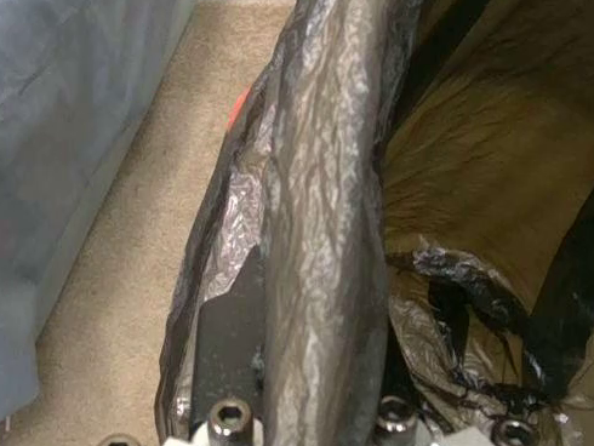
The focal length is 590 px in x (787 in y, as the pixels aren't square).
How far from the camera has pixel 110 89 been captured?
632mm

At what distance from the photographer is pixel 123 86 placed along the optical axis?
660 millimetres

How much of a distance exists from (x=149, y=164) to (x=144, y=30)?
0.542 feet

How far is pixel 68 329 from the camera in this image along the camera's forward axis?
678mm

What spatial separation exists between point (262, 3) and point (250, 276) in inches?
37.42

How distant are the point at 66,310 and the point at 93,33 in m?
0.260

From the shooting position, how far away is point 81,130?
23.01 inches

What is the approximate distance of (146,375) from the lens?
0.637 meters

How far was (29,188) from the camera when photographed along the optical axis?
0.512m

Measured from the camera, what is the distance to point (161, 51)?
78.1 centimetres

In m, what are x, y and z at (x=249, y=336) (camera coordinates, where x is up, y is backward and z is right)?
(-0.018, -0.123, -0.010)

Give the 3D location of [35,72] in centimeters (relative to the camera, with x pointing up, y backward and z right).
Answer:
(10.1, -50.8, -23.3)

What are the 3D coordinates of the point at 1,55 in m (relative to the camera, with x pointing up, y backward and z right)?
(0.105, -0.471, -0.246)

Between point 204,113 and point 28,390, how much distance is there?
0.475 metres

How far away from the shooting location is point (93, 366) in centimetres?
64.6

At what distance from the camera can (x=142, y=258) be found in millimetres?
727

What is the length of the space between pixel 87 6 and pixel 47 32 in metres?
0.065
